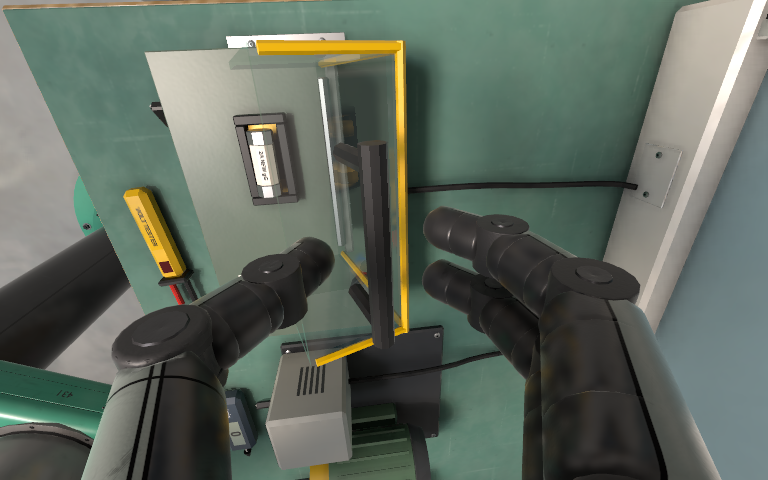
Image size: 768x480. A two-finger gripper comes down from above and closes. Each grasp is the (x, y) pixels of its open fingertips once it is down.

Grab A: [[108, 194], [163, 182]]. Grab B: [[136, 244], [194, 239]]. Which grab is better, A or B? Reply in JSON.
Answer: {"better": "B", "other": "off_balance"}

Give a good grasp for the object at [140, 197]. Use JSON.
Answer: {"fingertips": [[126, 218], [197, 253]]}

